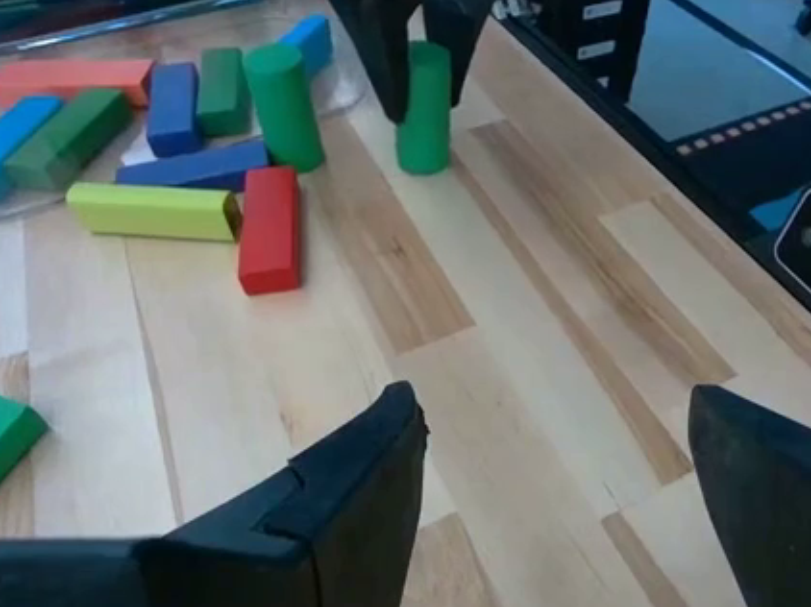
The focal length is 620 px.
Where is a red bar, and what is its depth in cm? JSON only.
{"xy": [266, 227], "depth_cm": 29.2}
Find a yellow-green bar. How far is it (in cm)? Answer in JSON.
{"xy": [158, 208], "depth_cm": 28.8}
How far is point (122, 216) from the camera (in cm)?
29.3
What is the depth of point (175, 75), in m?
0.362
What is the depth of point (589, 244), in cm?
31.0
